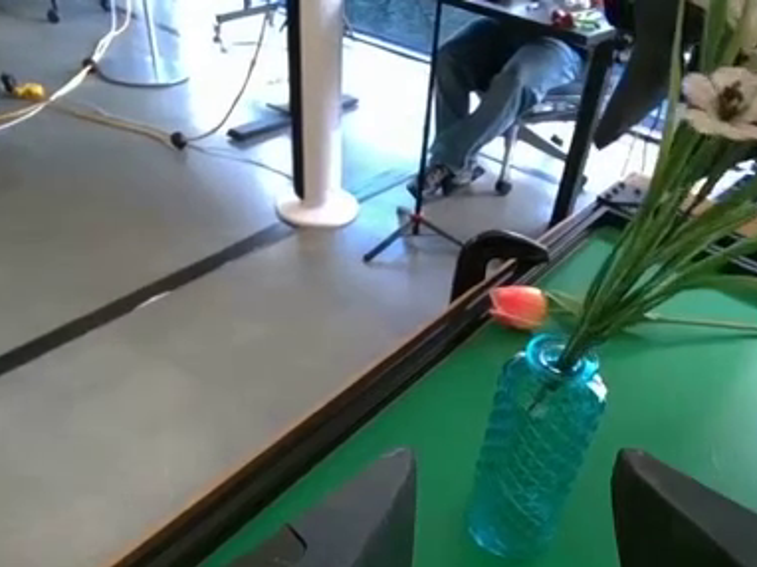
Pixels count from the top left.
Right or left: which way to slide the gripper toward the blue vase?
right
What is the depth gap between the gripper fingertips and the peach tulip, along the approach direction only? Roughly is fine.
about 41 centimetres
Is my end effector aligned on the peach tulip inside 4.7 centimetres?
nope
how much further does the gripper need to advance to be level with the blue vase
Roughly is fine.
about 18 centimetres
